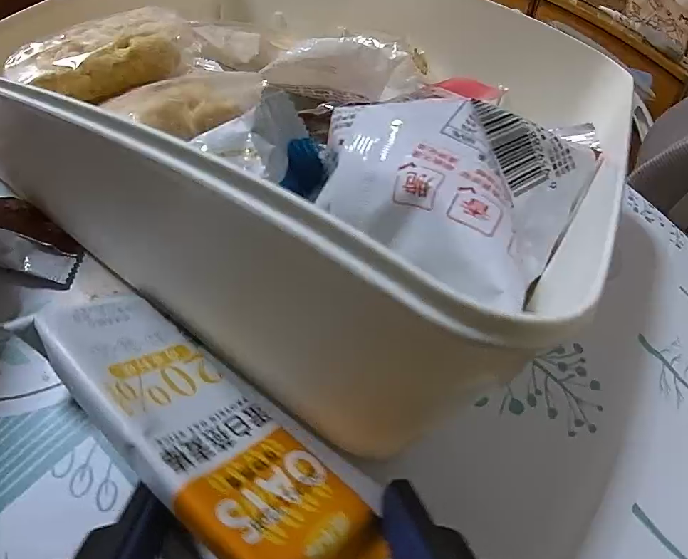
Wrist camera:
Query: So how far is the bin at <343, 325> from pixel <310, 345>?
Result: They're about 1.6 cm apart.
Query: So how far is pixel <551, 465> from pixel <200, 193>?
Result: They're about 14.0 cm apart.
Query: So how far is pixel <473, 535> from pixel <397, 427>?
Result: They're about 5.7 cm apart.
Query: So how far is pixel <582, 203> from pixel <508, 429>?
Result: They're about 8.0 cm apart.
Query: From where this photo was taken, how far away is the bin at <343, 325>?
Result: I'd say 7.2 cm.
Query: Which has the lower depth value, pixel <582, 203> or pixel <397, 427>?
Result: Pixel <397, 427>, it seems.
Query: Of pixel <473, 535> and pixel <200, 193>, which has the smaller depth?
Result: Closer: pixel <200, 193>
